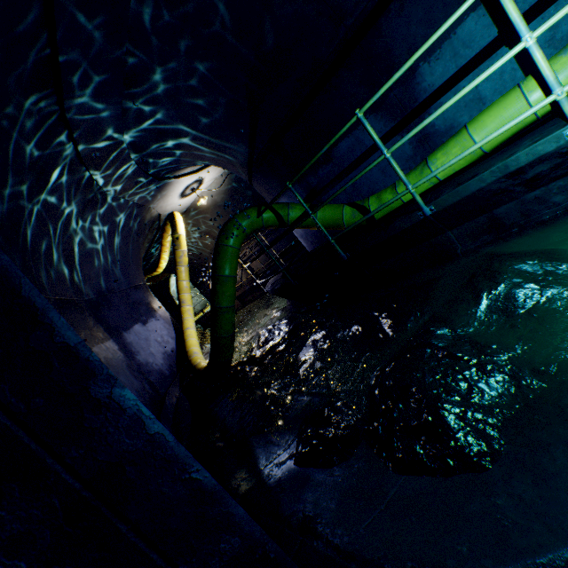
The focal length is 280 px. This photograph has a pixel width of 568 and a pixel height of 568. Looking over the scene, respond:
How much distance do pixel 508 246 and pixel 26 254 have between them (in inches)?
239

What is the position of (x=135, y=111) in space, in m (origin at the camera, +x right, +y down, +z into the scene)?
(-2.42, -2.81, 4.63)

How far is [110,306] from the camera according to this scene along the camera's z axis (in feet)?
21.2

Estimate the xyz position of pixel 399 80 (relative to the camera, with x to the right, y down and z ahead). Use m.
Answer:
(1.52, -2.67, 3.73)

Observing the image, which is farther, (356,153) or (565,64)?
(356,153)

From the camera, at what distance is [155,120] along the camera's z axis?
16.3 feet

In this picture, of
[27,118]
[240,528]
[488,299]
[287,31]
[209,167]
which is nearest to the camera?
[240,528]

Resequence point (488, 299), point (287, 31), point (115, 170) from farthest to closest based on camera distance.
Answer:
point (115, 170) → point (287, 31) → point (488, 299)

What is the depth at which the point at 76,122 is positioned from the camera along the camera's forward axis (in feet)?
13.0

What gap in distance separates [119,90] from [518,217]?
5.28 metres

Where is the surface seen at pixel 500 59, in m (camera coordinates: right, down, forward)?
(1.69, -1.74, 2.21)

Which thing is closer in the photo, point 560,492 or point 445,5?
point 560,492

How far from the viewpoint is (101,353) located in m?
4.75

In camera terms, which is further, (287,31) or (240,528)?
(287,31)

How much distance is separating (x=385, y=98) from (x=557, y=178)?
235cm

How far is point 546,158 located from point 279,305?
21.6 feet

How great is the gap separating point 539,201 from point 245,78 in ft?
13.8

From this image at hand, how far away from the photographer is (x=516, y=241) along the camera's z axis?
9.68 ft

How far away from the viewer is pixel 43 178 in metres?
4.24

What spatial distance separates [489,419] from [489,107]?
10.2 ft

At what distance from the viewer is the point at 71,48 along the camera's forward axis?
3098mm

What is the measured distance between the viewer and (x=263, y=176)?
19.2 ft

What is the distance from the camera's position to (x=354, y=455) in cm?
204
